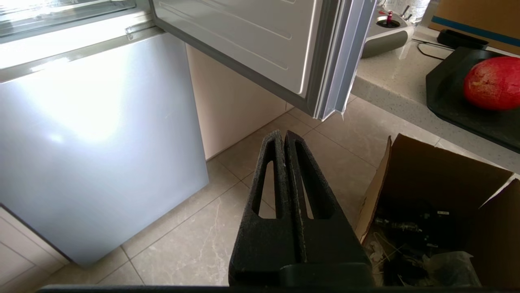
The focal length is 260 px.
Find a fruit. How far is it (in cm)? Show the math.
Location: (493, 83)
Opposite edges: (491, 57), (491, 110)
Apparent span = 110 - 57 = 53 px
Real span: about 8.1 cm
Depth = focal length * real span / apparent span = 260 * 8.1 / 53 = 39.7 cm
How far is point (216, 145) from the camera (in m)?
1.331
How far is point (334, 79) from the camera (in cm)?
43.4
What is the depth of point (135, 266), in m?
1.068
